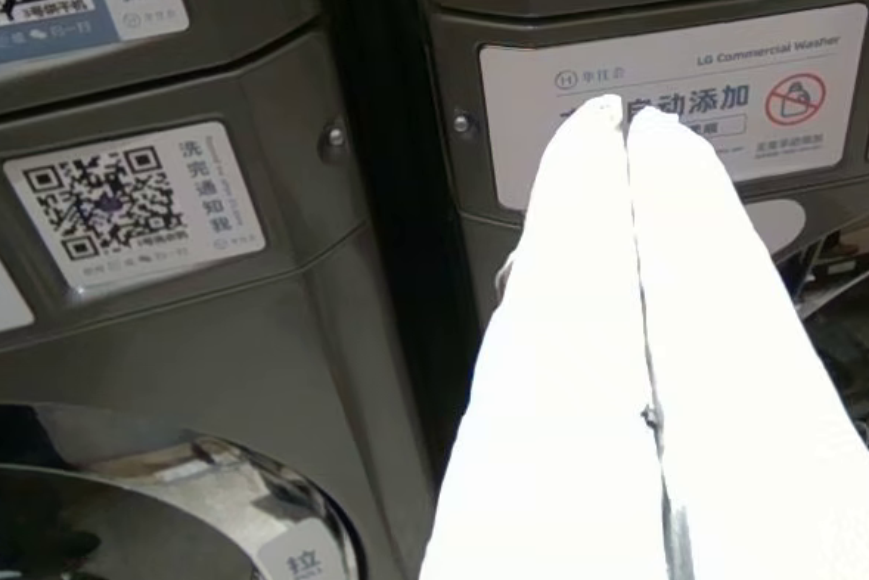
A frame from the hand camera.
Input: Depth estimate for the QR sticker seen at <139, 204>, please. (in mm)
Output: ~466 mm
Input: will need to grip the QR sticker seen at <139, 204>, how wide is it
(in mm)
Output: ~97 mm
